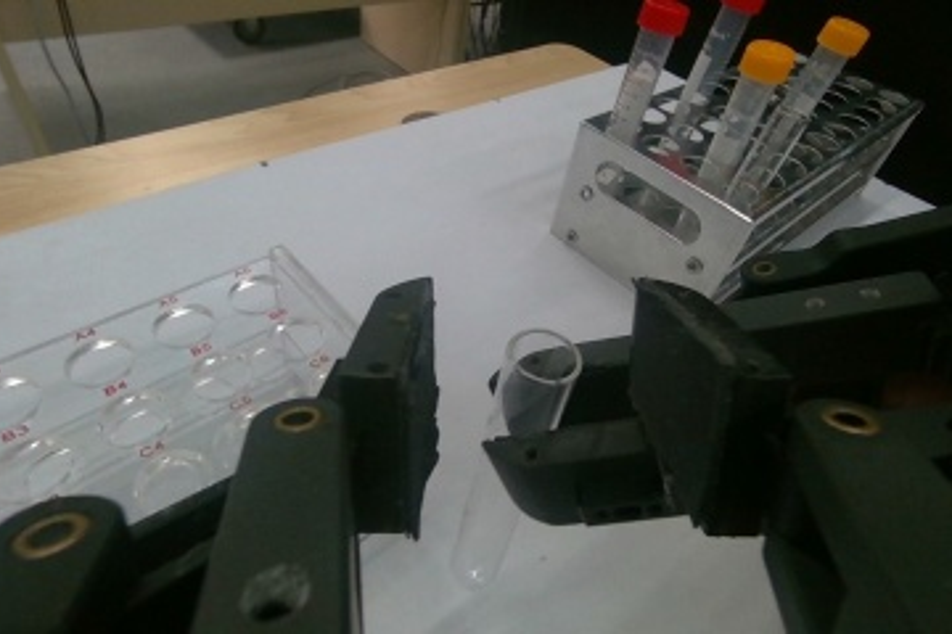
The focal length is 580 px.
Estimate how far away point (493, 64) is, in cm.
56.7
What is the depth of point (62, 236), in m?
0.293
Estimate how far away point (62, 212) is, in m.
0.337
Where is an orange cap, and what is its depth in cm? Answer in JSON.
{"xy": [770, 59], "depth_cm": 24.7}
